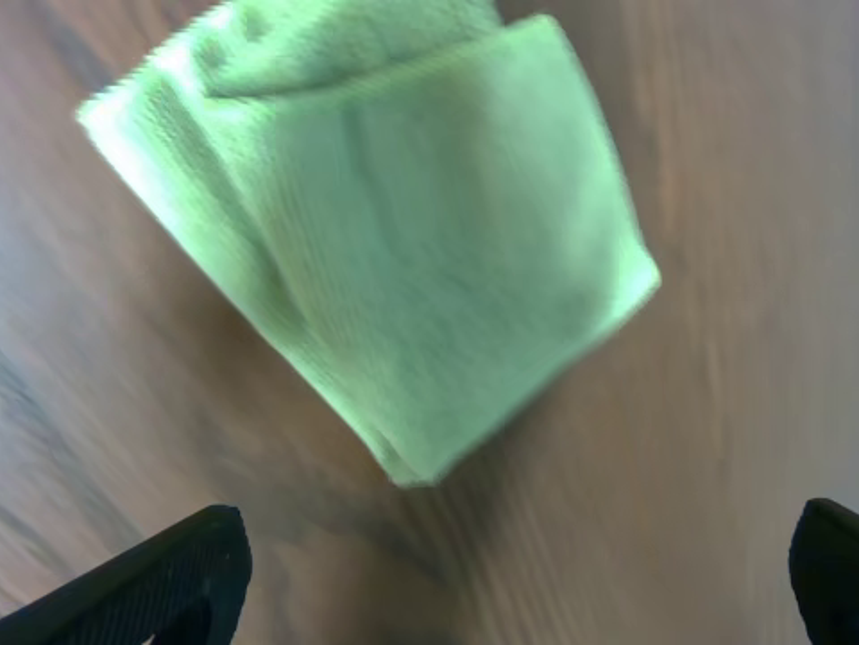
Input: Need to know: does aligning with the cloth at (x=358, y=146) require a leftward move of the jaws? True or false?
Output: true
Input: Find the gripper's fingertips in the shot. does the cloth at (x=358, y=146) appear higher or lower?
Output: higher
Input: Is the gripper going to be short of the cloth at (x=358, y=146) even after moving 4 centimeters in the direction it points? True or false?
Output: true
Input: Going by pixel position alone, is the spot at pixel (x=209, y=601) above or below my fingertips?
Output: below
